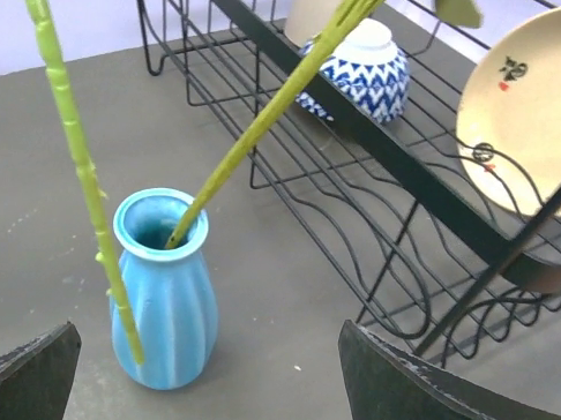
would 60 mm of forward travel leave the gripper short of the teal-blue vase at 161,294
No.
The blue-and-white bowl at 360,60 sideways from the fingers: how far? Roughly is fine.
Right 124 mm.
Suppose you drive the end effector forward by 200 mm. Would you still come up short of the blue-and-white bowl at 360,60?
Yes.
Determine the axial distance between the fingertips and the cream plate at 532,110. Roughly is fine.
~253 mm.
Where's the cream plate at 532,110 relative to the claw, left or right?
Right.
